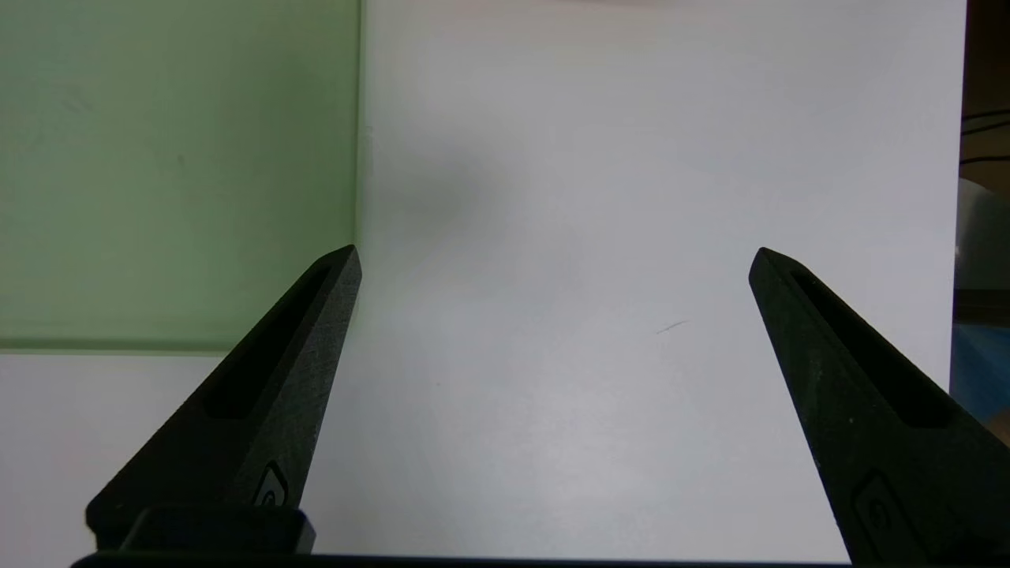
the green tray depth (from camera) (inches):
11.9
